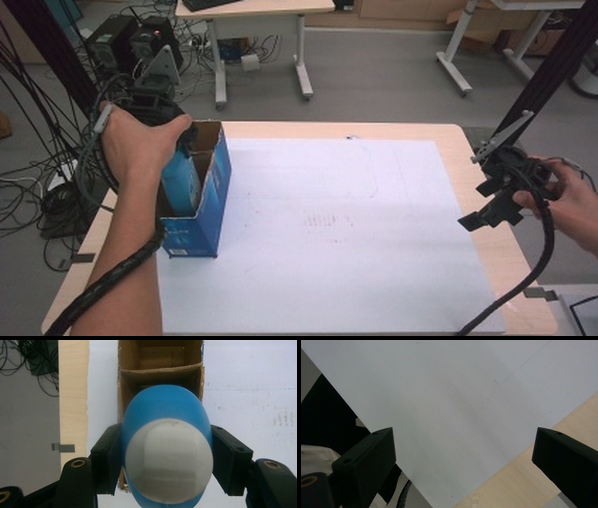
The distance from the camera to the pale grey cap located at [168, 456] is 6.7 cm.
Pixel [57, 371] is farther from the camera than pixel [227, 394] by 75.0 cm.
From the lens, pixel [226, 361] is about 31.7 cm away.
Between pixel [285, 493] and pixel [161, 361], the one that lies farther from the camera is pixel [161, 361].
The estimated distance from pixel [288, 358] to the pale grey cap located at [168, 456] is 38.8 cm.
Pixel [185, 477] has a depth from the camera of 6.7 cm.
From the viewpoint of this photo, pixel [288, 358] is 30.3 cm away.
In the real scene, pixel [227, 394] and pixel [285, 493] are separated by 30.4 cm, point to point.
